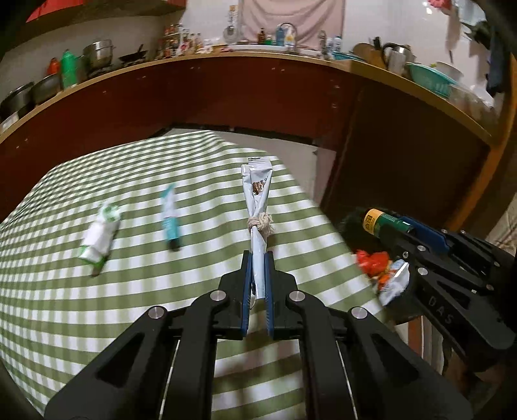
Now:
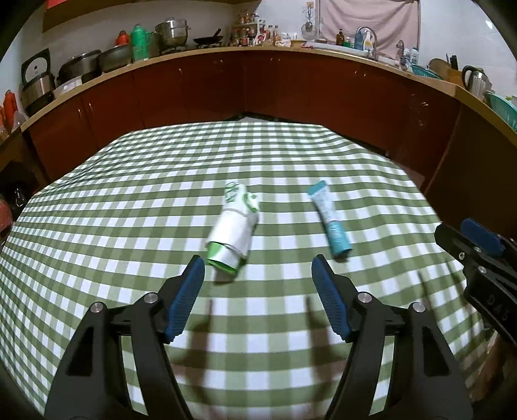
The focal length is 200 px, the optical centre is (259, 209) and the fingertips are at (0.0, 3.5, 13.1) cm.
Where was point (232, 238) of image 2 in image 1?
[92, 242]
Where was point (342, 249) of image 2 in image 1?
[167, 240]
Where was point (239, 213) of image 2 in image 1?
[99, 223]
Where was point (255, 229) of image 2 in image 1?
[116, 233]
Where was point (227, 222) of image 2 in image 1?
[91, 232]
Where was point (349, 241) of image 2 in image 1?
[181, 233]
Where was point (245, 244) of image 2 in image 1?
[104, 246]
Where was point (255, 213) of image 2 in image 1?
[114, 221]
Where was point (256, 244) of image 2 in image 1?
[116, 244]
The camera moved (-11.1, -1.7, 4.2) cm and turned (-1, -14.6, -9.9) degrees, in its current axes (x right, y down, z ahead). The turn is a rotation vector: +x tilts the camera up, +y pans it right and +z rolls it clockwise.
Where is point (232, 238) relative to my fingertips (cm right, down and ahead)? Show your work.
Same point in image 1: (92, 242)
Lens distortion: too large to triangulate
Depth ~ 14.6 cm
Right of the camera = (x - centre x) * depth / focal length = (232 - 259) * 14.6 / 200 = -2.0 cm
Down from the camera = (y - centre y) * depth / focal length = (238 - 209) * 14.6 / 200 = 2.1 cm
From the fingertips = (right, down, depth) - fingertips = (-2.0, 2.1, 14.6) - (0.0, 3.5, 13.1) = (-2.0, -1.4, 1.5) cm
Is that point where the fingertips would close? no
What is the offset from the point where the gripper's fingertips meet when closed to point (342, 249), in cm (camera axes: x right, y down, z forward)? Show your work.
Same point in image 1: (167, 240)
Lens distortion: too large to triangulate
Depth ~ 14.8 cm
Right of the camera ~ 6.6 cm
Down from the camera ~ 3.2 cm
From the fingertips = (right, down, depth) - fingertips = (6.6, 3.2, 14.8) - (0.0, 3.5, 13.1) = (6.6, -0.3, 1.7) cm
Is that point where the fingertips would close? no
